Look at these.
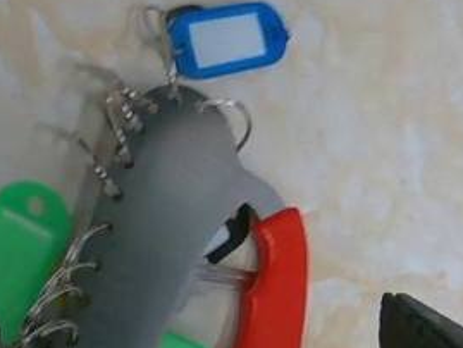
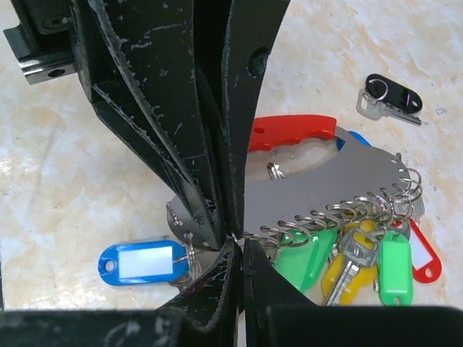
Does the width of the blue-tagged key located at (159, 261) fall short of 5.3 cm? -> yes
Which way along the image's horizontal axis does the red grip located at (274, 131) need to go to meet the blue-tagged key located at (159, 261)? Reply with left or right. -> left
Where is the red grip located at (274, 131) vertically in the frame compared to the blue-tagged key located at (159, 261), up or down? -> up
